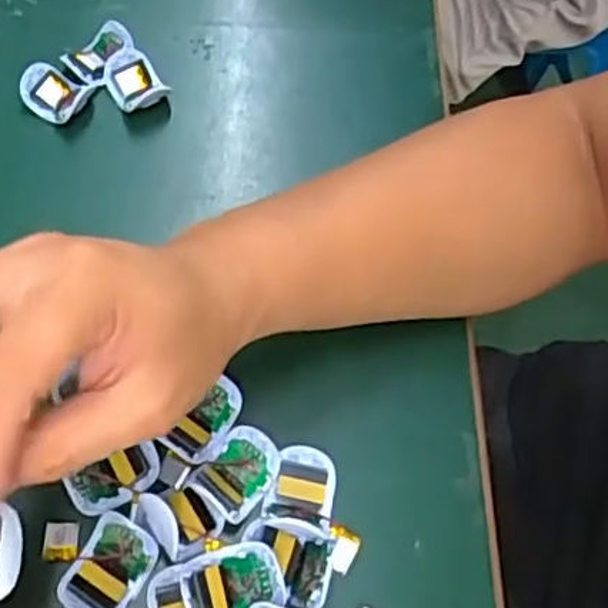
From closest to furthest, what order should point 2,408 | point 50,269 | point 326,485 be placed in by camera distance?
point 2,408
point 50,269
point 326,485

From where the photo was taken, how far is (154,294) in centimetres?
26.1

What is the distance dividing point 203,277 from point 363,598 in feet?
0.538

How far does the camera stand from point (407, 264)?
1.239 feet

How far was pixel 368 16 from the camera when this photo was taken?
1.699 ft

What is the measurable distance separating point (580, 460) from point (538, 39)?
0.479 metres

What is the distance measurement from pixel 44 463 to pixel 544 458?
1.326 feet

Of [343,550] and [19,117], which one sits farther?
[19,117]

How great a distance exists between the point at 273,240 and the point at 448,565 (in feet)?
0.540

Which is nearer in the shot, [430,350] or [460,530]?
[460,530]

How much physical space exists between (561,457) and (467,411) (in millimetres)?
192

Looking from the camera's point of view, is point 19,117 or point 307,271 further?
point 19,117

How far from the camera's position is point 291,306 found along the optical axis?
0.344 m

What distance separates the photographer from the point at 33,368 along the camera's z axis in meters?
0.227

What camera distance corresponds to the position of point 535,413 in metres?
0.586

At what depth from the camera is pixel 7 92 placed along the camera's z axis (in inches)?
18.06

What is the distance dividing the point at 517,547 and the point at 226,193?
12.03 inches

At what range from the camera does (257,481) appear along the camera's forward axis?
0.375 meters

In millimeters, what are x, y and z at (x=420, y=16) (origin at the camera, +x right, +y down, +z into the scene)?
(75, -188, 518)

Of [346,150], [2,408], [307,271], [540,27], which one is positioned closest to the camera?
[2,408]

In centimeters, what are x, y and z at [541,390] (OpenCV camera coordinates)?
(16.3, 5.8, 59.2)

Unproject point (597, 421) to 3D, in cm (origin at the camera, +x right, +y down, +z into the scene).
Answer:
(19.5, 7.6, 57.8)

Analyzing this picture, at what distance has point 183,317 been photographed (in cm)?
26.9
